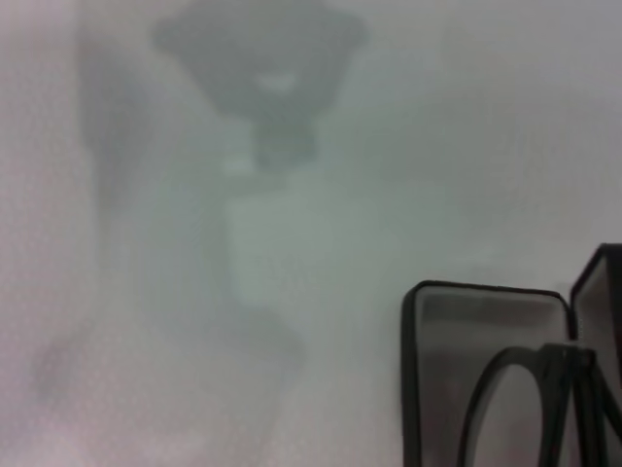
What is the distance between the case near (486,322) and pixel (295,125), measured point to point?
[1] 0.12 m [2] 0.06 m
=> 1
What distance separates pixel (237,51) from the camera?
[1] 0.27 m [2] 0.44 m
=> 1
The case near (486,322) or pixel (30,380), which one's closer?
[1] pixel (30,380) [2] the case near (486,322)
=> 1
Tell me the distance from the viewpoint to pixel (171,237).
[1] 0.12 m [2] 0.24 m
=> 2
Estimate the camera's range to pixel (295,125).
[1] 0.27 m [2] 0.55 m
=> 1
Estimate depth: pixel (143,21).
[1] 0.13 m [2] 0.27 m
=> 2
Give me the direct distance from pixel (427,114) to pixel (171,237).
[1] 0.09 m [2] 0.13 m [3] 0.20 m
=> 2
